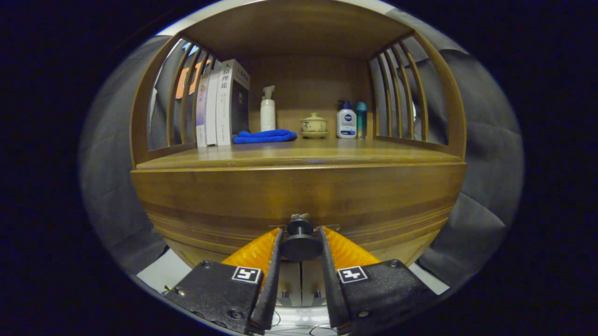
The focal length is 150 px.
Measured point to point, the dark round knob @ (300, 241) and the white lotion bottle @ (346, 120) are 42.9 centimeters apart.
The white lotion bottle @ (346, 120) appears at a camera distance of 43.3 centimeters.
The camera is separated from the dark round knob @ (300, 241) by 10.7 centimeters.
The folded blue cloth @ (265, 136) lies at roughly 33.9 centimeters from the camera.
Of the countertop stand upright books @ (219, 105) and the small lidded ceramic pot @ (313, 125), the one farther from the camera is the small lidded ceramic pot.
